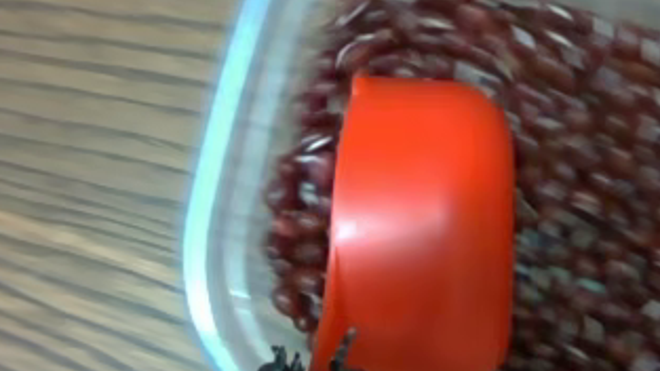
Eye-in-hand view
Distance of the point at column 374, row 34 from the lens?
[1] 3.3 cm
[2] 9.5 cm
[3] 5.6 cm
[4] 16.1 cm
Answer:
[4] 16.1 cm
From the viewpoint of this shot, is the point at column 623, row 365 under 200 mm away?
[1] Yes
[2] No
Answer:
[1] Yes
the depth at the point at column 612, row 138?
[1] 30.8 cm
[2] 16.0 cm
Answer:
[2] 16.0 cm
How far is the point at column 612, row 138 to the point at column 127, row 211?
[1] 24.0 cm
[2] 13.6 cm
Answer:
[2] 13.6 cm
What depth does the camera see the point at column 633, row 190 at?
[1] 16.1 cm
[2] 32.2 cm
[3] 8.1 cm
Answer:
[1] 16.1 cm
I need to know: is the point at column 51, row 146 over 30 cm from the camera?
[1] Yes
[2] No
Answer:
[2] No
